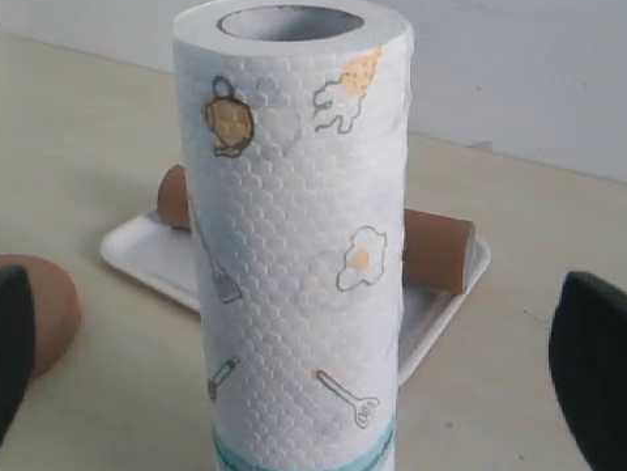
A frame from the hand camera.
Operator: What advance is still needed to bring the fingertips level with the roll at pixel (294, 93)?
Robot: 0.077 metres.
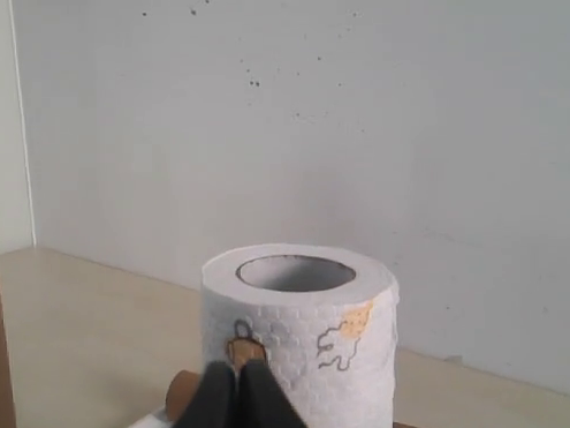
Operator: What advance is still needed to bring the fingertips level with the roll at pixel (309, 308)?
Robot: 0.076 metres.
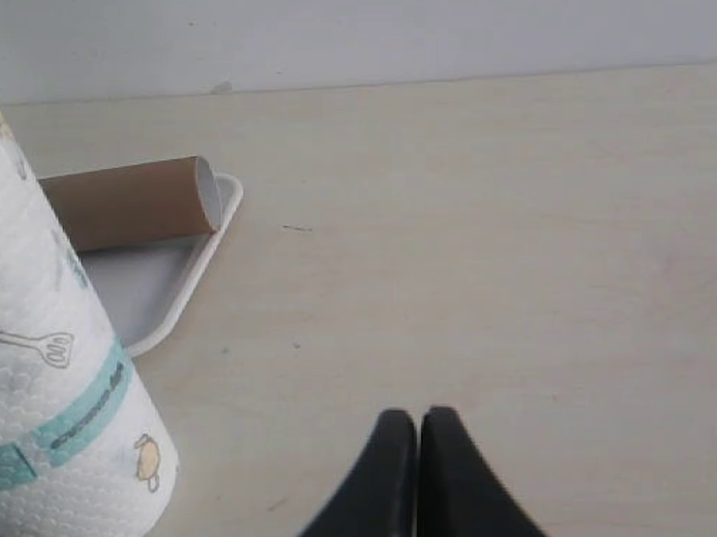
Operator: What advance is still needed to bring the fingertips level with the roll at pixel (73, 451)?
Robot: 0.116 metres.
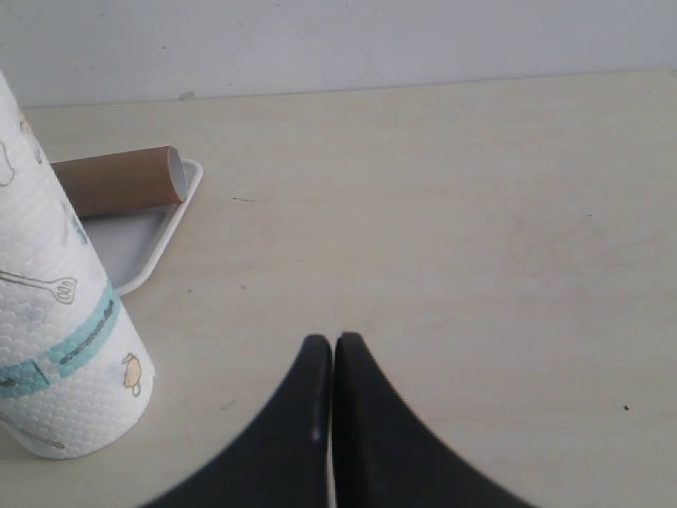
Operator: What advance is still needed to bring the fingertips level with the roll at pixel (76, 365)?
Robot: 0.116 metres.
